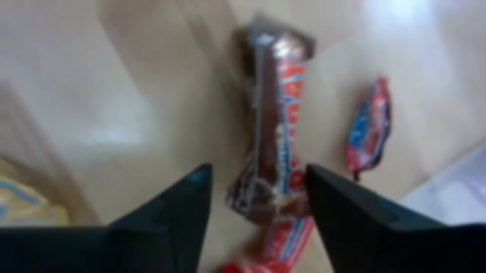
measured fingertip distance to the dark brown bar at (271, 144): 1.9 centimetres
